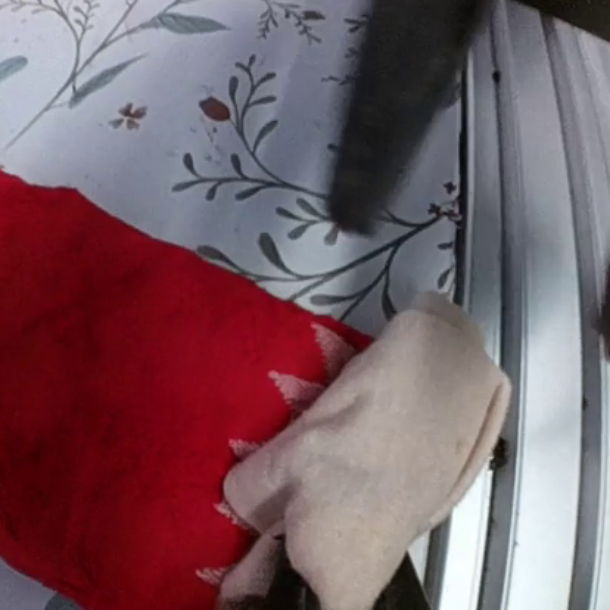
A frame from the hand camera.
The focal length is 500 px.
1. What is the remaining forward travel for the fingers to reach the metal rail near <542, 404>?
4.2 centimeters
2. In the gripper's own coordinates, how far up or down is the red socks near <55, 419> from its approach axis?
up: 2.9 centimeters
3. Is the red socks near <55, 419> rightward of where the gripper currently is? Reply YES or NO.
NO
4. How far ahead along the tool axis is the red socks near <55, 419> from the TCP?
0.8 centimeters
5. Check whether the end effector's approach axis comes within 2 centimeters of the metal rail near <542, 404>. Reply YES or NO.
NO
